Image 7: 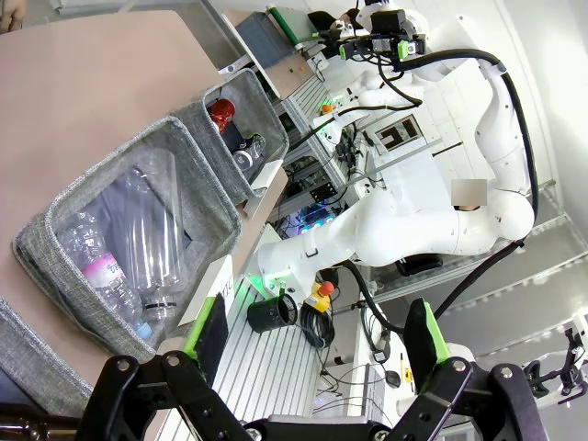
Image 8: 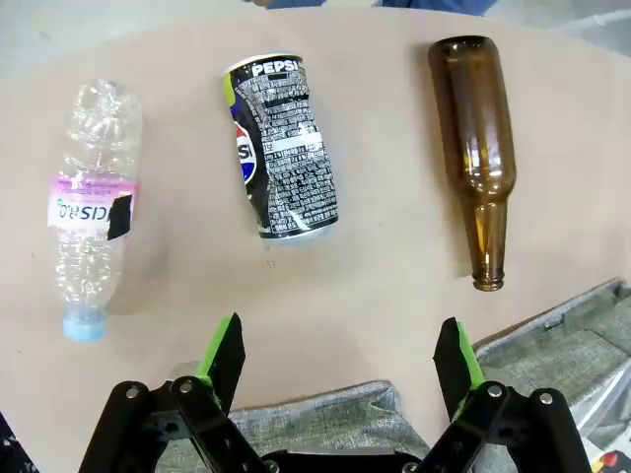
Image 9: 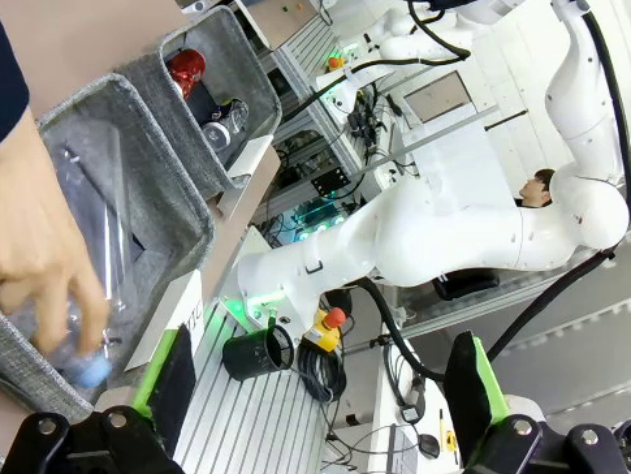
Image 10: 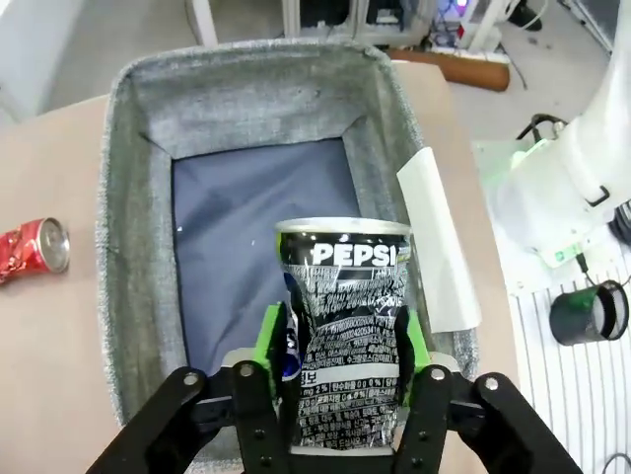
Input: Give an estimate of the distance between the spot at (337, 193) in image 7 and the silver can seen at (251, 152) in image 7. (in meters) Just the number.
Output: 1.34
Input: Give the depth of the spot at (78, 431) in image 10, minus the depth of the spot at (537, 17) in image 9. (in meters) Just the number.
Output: -2.43
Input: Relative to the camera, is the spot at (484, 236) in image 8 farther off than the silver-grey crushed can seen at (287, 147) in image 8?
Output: yes
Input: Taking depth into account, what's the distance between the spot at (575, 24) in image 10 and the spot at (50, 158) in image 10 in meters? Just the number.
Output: 2.78
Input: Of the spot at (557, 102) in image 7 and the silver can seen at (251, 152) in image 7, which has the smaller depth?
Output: silver can seen at (251, 152) in image 7
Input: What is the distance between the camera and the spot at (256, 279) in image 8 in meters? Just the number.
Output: 0.26
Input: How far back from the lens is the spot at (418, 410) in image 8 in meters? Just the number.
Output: 0.32
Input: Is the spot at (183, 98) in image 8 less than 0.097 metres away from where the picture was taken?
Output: no
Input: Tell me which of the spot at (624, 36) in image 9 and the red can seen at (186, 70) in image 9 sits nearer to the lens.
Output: red can seen at (186, 70) in image 9
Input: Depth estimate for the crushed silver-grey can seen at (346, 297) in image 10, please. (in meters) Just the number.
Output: 0.12
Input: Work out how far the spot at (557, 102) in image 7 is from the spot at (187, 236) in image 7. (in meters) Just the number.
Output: 3.23
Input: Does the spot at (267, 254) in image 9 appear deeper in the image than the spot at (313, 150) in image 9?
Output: no
